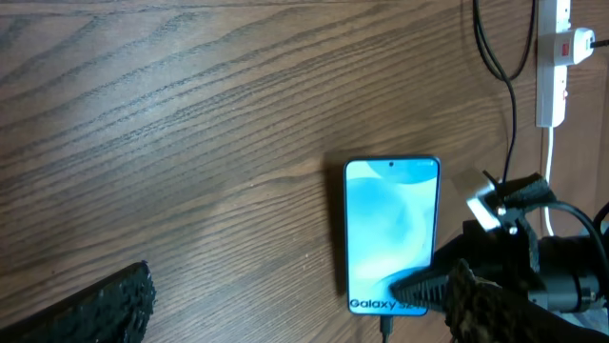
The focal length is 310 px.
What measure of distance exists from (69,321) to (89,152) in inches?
5.59

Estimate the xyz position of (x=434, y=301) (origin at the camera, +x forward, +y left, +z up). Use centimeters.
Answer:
(27.0, -11.3, -11.4)

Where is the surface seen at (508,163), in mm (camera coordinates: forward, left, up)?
(480, -318, 14)

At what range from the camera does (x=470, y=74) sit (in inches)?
15.37

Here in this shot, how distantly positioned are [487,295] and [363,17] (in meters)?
0.263

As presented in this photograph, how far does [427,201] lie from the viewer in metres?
0.252

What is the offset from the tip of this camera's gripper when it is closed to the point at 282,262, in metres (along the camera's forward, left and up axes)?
(0.169, 0.019, -0.043)

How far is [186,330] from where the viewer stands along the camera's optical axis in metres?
0.224

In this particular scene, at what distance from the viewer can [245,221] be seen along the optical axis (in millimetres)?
239

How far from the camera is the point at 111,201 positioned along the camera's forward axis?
0.610 feet

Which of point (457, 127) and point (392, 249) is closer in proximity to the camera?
point (392, 249)

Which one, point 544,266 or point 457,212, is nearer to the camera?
point 544,266

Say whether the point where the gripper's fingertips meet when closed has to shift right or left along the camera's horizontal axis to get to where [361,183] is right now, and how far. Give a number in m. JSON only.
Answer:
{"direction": "right", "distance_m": 0.046}

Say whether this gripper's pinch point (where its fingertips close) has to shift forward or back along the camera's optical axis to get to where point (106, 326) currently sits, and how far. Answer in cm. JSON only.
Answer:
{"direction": "back", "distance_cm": 1.9}

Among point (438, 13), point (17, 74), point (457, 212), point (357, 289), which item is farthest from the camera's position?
point (457, 212)

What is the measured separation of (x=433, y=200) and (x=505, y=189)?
0.051 metres

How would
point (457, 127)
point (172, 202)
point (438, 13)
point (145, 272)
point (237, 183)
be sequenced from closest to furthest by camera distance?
point (145, 272)
point (172, 202)
point (237, 183)
point (438, 13)
point (457, 127)

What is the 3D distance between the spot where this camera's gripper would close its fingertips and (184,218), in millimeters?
143

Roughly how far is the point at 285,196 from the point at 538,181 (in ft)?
0.613

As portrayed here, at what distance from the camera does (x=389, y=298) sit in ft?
0.941

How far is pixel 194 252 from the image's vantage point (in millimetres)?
219

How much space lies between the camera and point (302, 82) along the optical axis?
25.1cm

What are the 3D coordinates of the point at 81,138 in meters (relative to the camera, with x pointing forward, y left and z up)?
(0.173, 0.127, 0.019)

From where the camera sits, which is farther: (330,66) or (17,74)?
(330,66)

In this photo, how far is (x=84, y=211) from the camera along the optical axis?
179mm

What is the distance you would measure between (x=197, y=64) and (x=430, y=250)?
0.236 meters

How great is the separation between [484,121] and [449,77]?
108mm
